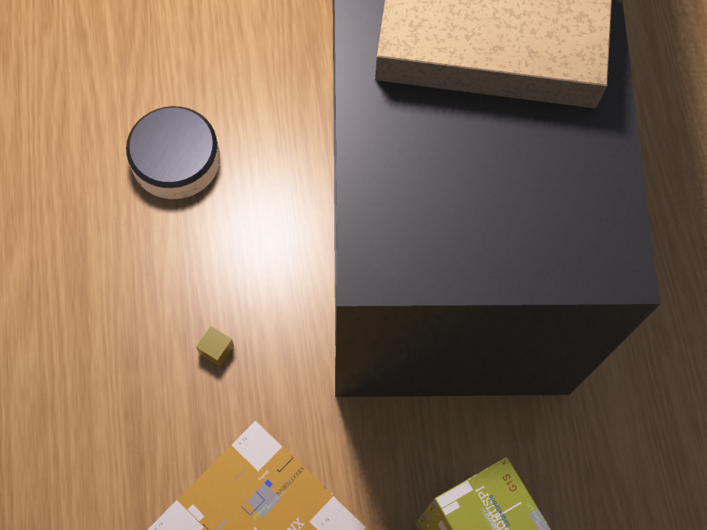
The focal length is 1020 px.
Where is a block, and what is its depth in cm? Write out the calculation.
Location: (215, 346)
Edge pixels: (202, 337), (227, 354)
Size in pixels = √((227 − 202)² + (354 − 337)²) = 30 px
Real size ≈ 2.7 cm
Distance = focal length × real size ÷ size in pixels = 1020 × 2.7 ÷ 30 = 91.8 cm
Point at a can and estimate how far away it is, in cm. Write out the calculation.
Location: (173, 152)
Edge pixels: (158, 108), (188, 197)
Size in pixels = √((188 − 158)² + (197 − 108)²) = 94 px
Real size ≈ 8.9 cm
Distance = focal length × real size ÷ size in pixels = 1020 × 8.9 ÷ 94 = 96.6 cm
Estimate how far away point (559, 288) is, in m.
0.66
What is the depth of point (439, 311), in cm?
66.5
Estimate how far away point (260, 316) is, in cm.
92.7
